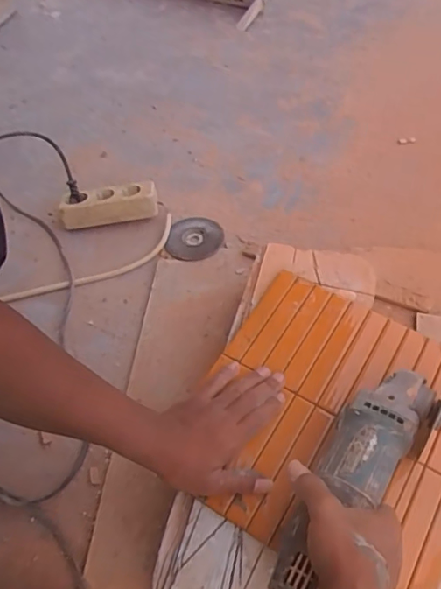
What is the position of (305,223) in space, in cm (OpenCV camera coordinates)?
(14.7, -12.2, 85.0)

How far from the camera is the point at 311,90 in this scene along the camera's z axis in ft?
3.532

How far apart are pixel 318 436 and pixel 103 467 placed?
27.7 centimetres

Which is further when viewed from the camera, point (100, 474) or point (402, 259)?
point (402, 259)

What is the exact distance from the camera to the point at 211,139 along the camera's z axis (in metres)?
0.985

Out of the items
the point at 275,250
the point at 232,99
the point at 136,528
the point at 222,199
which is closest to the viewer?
the point at 136,528

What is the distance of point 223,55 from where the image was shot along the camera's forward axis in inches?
45.39

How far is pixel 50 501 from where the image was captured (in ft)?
1.966

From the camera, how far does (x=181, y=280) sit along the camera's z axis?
2.548 ft

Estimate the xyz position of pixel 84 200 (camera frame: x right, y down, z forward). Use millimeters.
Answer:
(-224, -154, 829)

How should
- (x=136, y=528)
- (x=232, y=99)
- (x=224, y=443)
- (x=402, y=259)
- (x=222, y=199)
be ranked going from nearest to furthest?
(x=224, y=443)
(x=136, y=528)
(x=402, y=259)
(x=222, y=199)
(x=232, y=99)

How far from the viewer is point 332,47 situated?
1157mm

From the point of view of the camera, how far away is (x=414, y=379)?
48.5 cm

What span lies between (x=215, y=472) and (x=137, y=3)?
1289 millimetres

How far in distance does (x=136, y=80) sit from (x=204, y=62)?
0.163 metres

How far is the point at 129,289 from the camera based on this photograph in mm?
778

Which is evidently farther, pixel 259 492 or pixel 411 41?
pixel 411 41

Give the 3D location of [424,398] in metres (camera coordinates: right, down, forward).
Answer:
(0.202, 0.103, 0.480)

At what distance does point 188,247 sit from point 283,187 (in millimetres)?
221

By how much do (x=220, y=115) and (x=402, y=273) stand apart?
0.509 meters

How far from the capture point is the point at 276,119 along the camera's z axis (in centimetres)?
101.8

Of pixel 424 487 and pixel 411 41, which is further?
pixel 411 41

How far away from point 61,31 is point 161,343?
94.3cm
